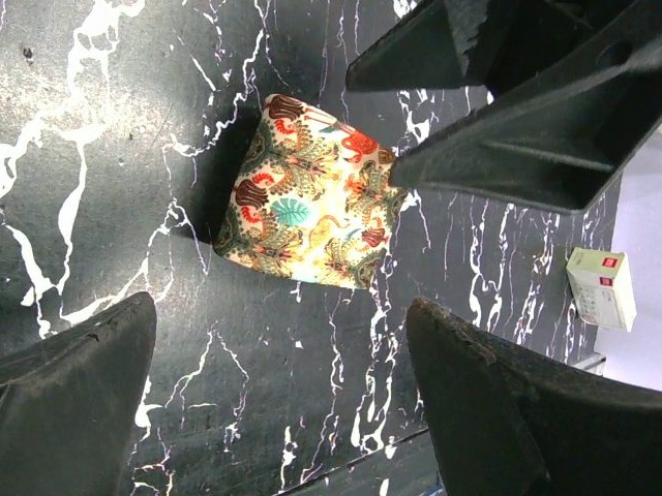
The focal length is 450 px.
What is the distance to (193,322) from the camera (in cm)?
21.8

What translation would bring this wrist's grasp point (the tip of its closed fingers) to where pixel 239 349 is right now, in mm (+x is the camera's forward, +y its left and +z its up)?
(92, 33, -37)

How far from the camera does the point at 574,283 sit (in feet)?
1.917

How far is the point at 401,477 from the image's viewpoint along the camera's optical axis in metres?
0.379

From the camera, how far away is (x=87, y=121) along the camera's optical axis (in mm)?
171

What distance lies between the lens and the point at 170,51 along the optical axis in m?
0.192

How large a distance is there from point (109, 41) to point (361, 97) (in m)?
0.153

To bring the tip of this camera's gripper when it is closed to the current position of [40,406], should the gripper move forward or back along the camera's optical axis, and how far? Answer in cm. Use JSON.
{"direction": "back", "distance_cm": 7.4}

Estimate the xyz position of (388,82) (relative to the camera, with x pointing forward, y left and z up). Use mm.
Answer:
(229, -28, 84)

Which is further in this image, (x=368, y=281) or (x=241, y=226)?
(x=368, y=281)

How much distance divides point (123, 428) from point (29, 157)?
11.0 centimetres

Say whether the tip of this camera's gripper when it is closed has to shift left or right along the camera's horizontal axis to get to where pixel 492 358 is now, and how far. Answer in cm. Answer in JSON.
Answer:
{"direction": "right", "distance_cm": 5.0}

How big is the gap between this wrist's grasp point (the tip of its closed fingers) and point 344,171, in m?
0.072

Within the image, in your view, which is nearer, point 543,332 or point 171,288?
point 171,288

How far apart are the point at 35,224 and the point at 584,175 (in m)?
0.216

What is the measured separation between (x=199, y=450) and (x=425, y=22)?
0.790 ft

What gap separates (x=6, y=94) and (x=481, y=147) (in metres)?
0.176

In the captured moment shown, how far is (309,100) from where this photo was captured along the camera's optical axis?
0.826ft

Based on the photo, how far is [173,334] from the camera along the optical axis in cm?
21.1

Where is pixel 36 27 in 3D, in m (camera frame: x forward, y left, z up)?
(0.155, 0.109, 0.082)

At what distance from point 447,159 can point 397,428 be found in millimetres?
259

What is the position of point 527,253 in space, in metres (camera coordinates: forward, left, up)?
(0.485, -0.202, -0.006)

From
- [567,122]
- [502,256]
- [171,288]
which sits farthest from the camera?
[502,256]

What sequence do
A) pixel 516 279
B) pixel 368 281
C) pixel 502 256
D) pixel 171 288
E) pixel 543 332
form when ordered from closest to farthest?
pixel 171 288 → pixel 368 281 → pixel 502 256 → pixel 516 279 → pixel 543 332

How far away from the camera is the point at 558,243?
54.2 centimetres

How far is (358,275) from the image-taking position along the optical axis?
230mm
